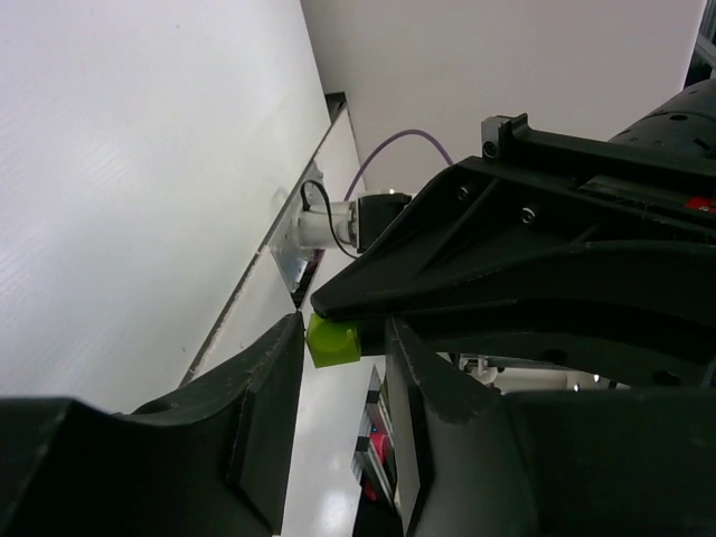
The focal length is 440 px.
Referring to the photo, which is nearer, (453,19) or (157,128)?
(157,128)

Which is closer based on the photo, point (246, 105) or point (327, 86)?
point (246, 105)

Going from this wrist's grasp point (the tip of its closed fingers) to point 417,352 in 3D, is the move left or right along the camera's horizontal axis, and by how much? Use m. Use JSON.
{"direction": "right", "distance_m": 0.020}

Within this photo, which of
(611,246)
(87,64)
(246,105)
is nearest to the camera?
(611,246)

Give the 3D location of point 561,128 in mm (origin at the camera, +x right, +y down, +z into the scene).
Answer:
(351, -249, 770)

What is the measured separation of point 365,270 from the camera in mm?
158

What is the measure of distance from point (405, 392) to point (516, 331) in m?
0.070

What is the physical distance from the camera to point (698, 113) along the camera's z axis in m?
0.165

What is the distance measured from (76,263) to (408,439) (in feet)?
0.942

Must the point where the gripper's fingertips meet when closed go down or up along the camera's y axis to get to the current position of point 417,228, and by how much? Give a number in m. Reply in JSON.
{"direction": "up", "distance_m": 0.034}

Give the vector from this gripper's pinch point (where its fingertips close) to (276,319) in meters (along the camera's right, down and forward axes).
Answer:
(-0.101, 0.045, 0.405)

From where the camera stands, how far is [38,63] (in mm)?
266

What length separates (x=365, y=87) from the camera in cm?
78.9

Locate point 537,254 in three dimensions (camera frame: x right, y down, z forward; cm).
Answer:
(5.2, -0.4, 12.9)

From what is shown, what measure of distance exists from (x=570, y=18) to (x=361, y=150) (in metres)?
0.410

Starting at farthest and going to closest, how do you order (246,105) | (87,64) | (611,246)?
(246,105) > (87,64) > (611,246)

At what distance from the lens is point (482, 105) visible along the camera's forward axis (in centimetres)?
76.9

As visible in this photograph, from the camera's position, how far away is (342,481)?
31.20 inches

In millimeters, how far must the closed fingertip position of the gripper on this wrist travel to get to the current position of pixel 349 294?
10

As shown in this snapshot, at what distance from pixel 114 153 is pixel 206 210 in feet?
0.371

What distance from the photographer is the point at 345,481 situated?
800 mm

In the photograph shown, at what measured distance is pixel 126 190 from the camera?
0.331m

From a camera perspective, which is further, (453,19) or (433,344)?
(453,19)

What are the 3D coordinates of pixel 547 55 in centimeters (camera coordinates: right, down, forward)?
(29.6, -34.2, 69.5)

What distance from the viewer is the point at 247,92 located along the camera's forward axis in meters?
0.498

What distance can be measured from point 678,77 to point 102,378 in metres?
0.863

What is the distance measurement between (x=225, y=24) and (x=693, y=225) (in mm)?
482
